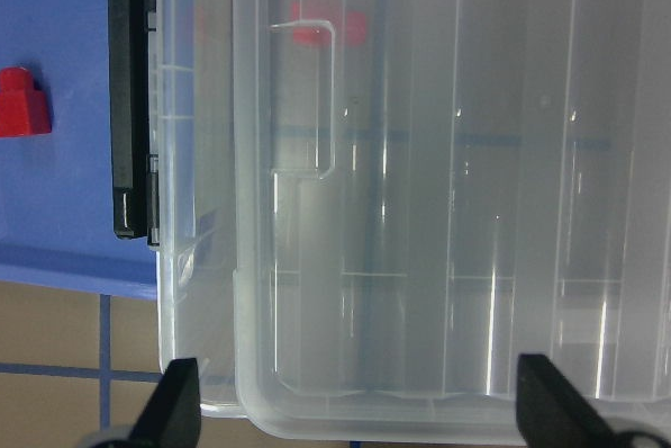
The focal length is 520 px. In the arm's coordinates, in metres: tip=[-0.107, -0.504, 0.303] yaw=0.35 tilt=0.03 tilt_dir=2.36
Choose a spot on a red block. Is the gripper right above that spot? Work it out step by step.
Red block: at (20, 113)
Going straight down, the gripper lands at: (335, 215)
Offset right in the image ≈ -0.256 m
Offset up in the image ≈ 0.094 m
Image right, in the arm's axes = (cos(yaw), sin(yaw)) = (cos(0.35), sin(0.35)) = (0.939, 0.343)
Image up, in the arm's axes = (-sin(yaw), cos(yaw)) = (-0.343, 0.939)
Move = offset right × image right + offset up × image up = -0.256 × (0.939, 0.343) + 0.094 × (-0.343, 0.939) = (-0.273, 0.000) m
Target = tip + move = (-0.107, -0.504) + (-0.273, 0.000) = (-0.380, -0.504) m
Length of the move = √((-0.273)² + 0.000²) = 0.273 m
Lined up (within 0.02 m)? 0.273 ≥ 0.02, so no
